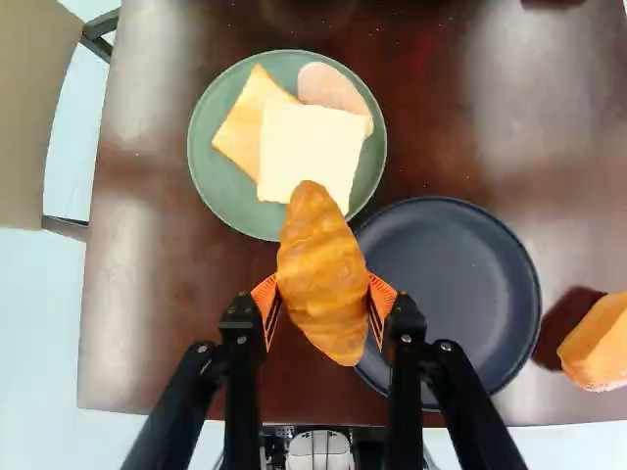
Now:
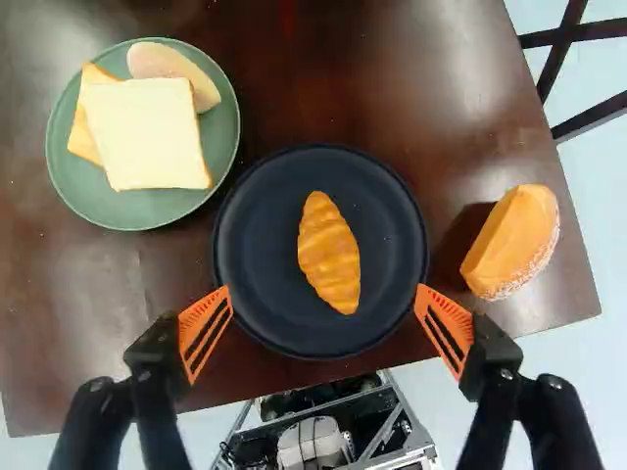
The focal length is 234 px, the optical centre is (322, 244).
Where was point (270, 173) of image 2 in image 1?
[403, 216]
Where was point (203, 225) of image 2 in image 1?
hidden
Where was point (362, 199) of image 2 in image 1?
[483, 261]
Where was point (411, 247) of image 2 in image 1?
[521, 319]
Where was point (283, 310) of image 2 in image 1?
hidden
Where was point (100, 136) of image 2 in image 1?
[266, 148]
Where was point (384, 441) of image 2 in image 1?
out of view
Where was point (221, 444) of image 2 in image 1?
hidden
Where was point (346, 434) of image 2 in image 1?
[354, 455]
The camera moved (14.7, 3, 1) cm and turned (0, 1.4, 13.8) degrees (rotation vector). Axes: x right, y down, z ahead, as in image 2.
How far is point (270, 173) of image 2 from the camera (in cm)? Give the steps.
In image 1: (403, 216)
Lens distortion: small
Without the rotation = (403, 216) rotated by (0, -1.4, -13.8) degrees = (388, 199)
Disparity in x = 388 - 270 = 118 px
Pixels from centre = 388 - 322 = 66 px
Depth = (focal length × move right - pixels from centre × move ahead) / disparity = (234 × 14.7 - 66 × 1) / 118 = (3439.8 - 66) / 118 = 3373.8 / 118 = 28.6 cm
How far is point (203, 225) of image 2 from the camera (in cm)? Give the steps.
In image 1: hidden, so can't triangulate
Depth by eye ≈ 29.8 cm
